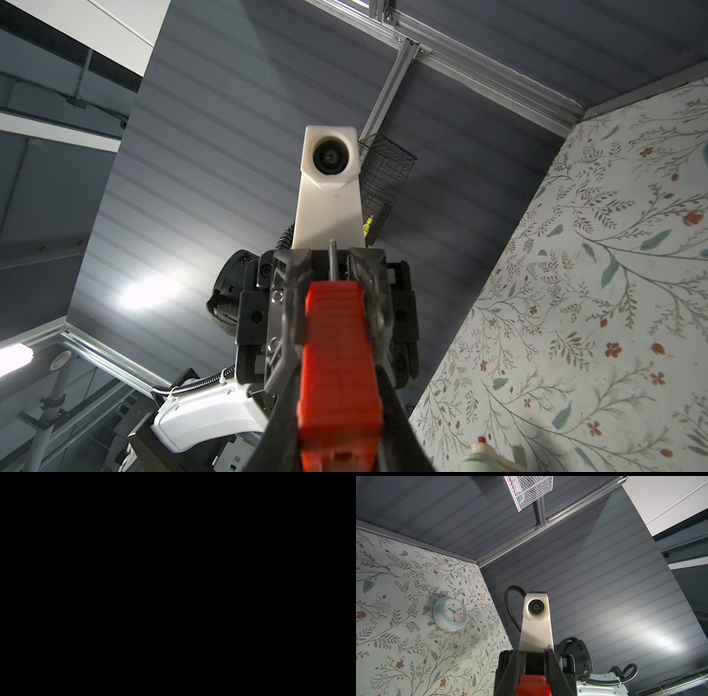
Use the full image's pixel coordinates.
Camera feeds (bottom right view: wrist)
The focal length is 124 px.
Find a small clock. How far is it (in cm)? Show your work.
Pixel: (450, 614)
Edges: (449, 597), (449, 630)
Size in pixels = 630 - 597 = 33 px
Physical size ≈ 9.9 cm
Depth = focal length · physical size / size in pixels = 124 · 9.9 / 33 = 37.2 cm
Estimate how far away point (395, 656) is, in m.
0.252
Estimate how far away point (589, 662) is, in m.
0.218
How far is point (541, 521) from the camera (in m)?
0.669
